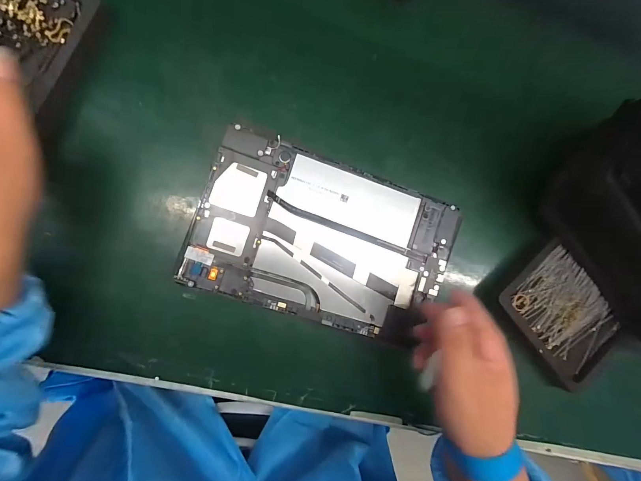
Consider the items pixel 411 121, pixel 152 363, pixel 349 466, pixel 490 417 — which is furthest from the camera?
pixel 411 121

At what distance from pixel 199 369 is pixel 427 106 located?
45.4 cm

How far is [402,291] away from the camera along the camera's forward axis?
303mm

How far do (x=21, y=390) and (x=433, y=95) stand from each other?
0.542 m

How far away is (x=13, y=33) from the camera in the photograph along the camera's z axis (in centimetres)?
25.2

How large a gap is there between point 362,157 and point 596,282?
350mm

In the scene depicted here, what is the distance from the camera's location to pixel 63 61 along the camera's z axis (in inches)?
10.12

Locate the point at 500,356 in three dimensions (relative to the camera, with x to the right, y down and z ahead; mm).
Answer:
(132, 84, 224)

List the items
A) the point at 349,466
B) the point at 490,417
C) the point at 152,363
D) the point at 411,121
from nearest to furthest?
1. the point at 490,417
2. the point at 349,466
3. the point at 152,363
4. the point at 411,121

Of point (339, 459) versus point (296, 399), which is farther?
point (296, 399)

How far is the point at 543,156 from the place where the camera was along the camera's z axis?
34.5 cm

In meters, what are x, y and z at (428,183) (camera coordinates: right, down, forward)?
(0.163, -0.087, 0.462)

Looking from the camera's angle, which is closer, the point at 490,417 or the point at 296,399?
the point at 490,417

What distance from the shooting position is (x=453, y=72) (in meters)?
0.424

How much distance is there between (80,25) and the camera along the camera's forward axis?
257mm

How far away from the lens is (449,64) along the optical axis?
42.7 cm

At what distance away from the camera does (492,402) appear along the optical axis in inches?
8.44

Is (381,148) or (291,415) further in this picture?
(381,148)

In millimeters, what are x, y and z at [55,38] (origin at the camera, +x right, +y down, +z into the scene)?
(-227, -173, 262)

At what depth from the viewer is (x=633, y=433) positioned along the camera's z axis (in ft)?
1.586

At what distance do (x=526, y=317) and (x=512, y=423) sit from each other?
15.8 centimetres

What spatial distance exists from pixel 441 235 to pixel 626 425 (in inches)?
20.06

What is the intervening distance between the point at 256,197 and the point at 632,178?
0.313 m
